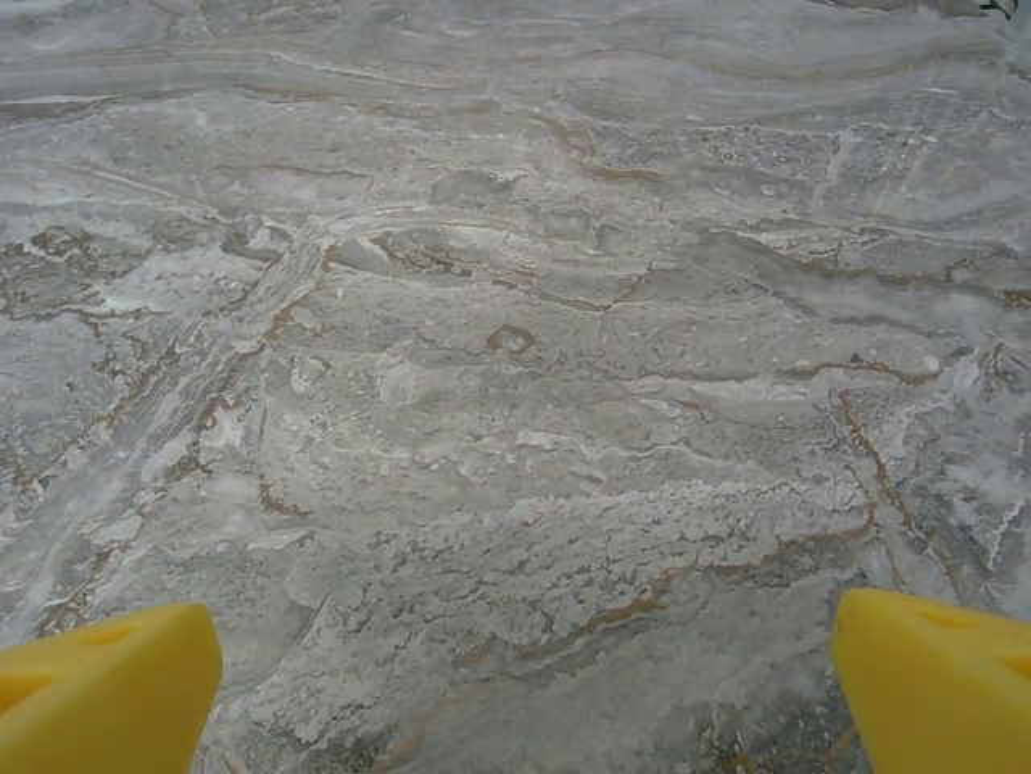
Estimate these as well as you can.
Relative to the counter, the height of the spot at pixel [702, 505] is 0 in.
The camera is 6 in above the counter.
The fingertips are 2 in off the counter.
